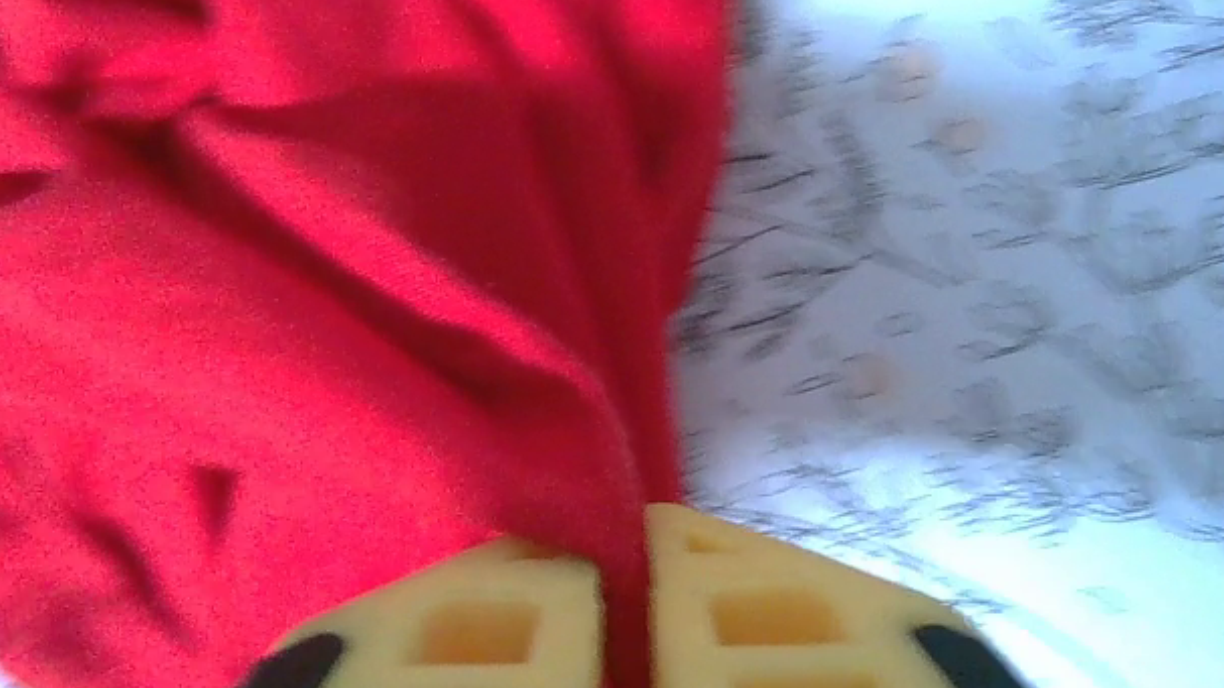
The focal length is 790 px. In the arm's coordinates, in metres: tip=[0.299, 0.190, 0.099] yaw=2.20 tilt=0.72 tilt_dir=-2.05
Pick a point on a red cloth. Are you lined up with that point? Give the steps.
Red cloth: pixel (347, 41)
Where the gripper would land if lowered straight down: (764, 475)
Offset right in the picture ≈ -0.064 m
Offset up in the picture ≈ 0.086 m
Picture right, in the arm's axes = (cos(yaw), sin(yaw)) = (cos(2.20), sin(2.20)) = (-0.589, 0.808)
Picture up, in the arm's axes = (-sin(yaw), cos(yaw)) = (-0.808, -0.589)
Move = offset right · picture right + offset up · picture up = -0.064 · (-0.589, 0.808) + 0.086 · (-0.808, -0.589) = (-0.032, -0.102) m
Target = tip + move = (0.299, 0.190) + (-0.032, -0.102) = (0.267, 0.088) m
Length of the move = √((-0.032)² + (-0.102)²) = 0.107 m
Lined up (within 0.02 m)? 0.107 ≥ 0.02, so no
